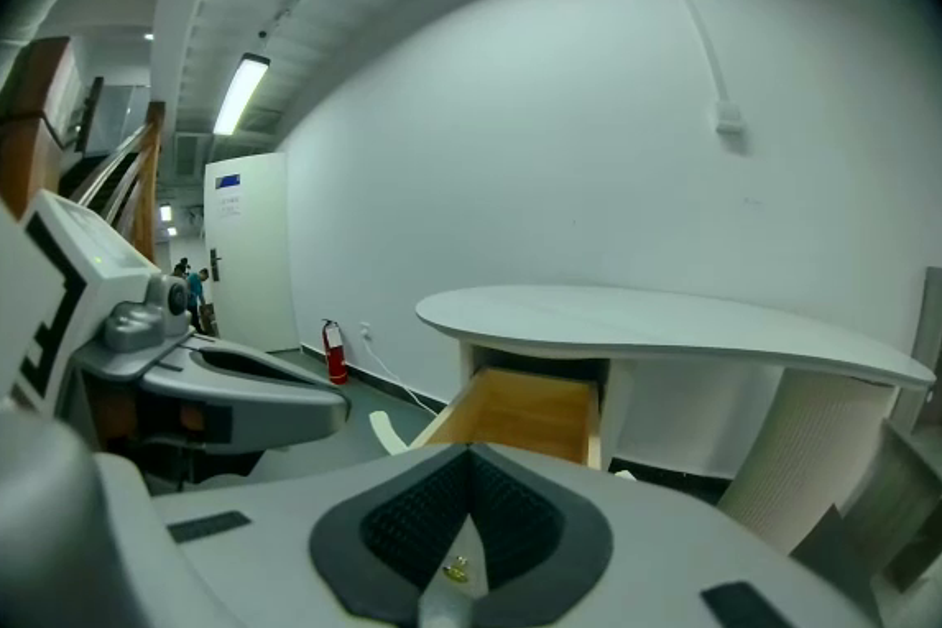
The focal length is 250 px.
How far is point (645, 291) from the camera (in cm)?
67.9
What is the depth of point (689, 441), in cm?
69.3
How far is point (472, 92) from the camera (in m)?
0.815
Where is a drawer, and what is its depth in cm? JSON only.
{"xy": [533, 411], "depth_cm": 46.3}
